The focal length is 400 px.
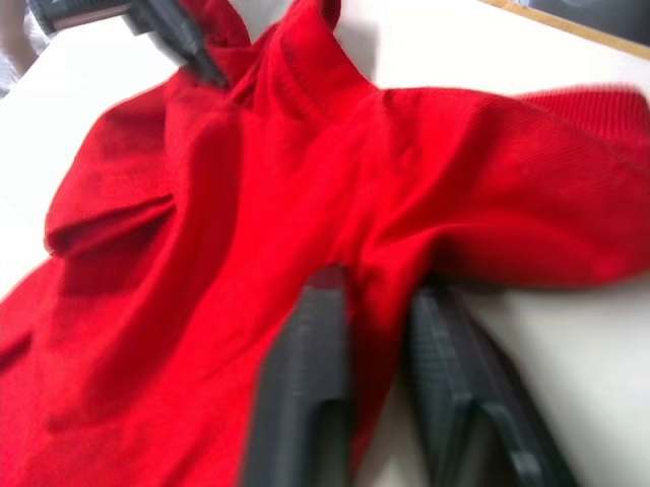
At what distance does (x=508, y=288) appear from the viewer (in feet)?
0.269

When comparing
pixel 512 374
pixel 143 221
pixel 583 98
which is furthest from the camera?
pixel 143 221

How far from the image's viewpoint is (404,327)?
7.4 cm

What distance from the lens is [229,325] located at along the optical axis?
0.327ft

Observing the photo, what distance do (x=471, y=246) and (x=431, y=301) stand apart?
17 mm

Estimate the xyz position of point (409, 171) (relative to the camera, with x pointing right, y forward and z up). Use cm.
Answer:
(2.0, 9.3, 1.7)

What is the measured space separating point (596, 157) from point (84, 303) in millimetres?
136

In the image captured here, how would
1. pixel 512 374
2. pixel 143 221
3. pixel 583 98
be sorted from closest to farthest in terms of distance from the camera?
pixel 512 374
pixel 583 98
pixel 143 221

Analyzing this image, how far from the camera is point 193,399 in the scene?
0.095m

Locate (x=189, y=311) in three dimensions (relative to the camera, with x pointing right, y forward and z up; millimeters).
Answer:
(-38, 111, -19)

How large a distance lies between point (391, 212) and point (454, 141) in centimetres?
2.0

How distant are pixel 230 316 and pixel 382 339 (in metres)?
0.043

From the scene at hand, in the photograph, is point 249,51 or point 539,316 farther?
point 249,51

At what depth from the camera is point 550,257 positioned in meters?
0.077

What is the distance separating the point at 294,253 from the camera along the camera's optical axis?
102 mm

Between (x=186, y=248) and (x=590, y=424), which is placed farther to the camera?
(x=186, y=248)

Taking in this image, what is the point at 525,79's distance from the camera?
0.348 feet

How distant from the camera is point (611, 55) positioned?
0.318 feet

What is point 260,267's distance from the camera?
105 mm

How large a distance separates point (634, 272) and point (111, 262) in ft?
0.450

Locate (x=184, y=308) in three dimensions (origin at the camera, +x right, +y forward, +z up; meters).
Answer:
(-0.039, 0.111, -0.018)

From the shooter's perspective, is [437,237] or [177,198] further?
[177,198]

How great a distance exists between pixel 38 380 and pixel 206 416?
56 millimetres
